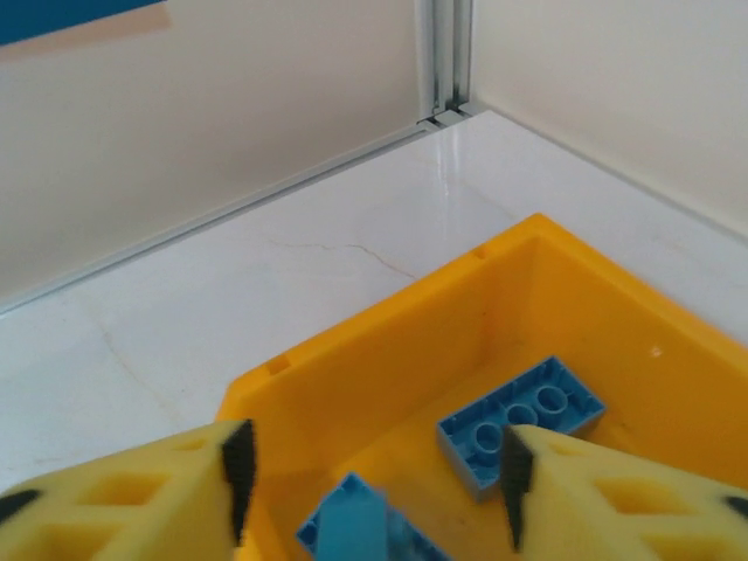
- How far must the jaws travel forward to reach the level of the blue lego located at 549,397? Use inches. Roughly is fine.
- about 3 inches
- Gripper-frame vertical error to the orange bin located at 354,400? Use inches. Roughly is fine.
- 2 inches down
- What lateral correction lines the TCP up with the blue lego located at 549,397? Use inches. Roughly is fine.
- 3 inches right
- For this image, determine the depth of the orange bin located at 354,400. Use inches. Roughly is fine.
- about 7 inches
